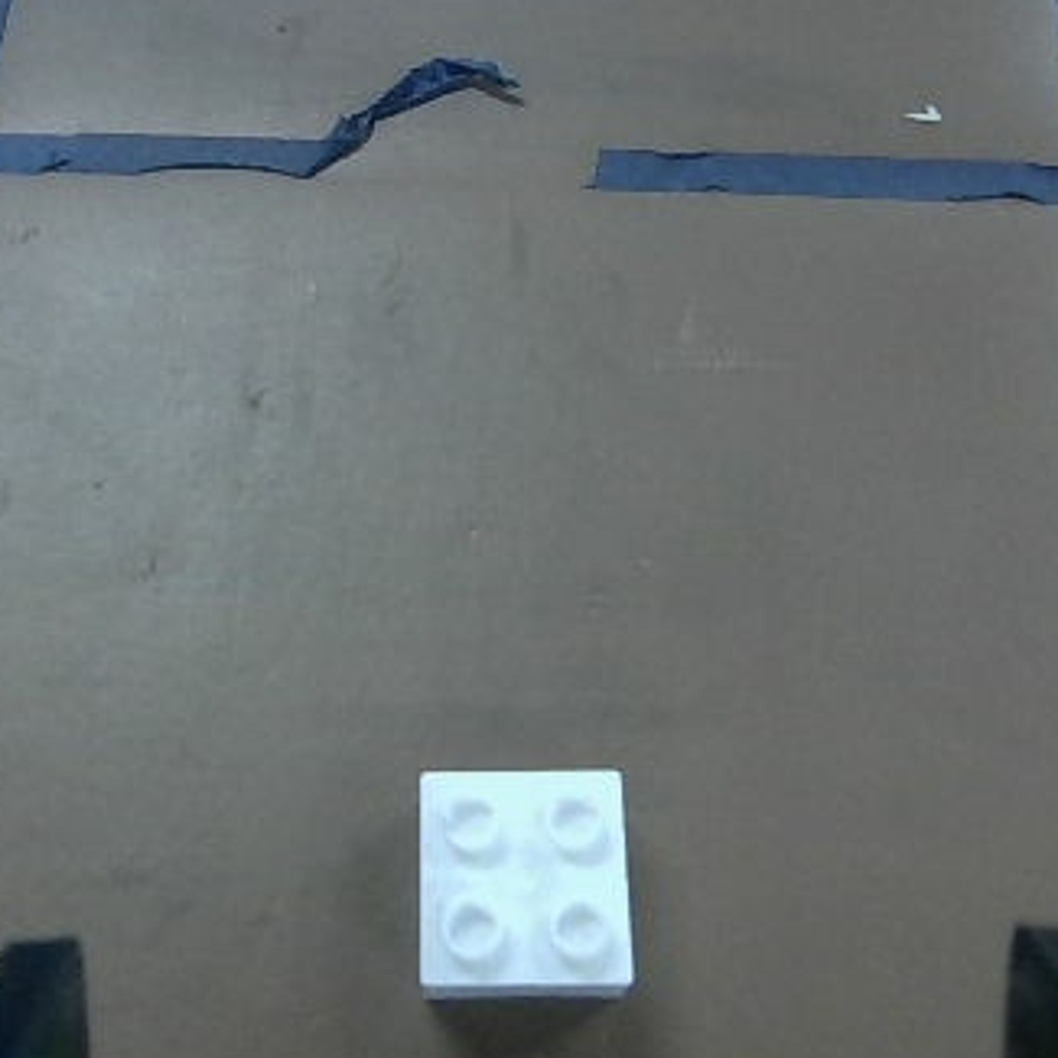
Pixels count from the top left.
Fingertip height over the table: 87 mm
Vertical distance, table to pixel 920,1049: 0 mm
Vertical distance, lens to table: 257 mm
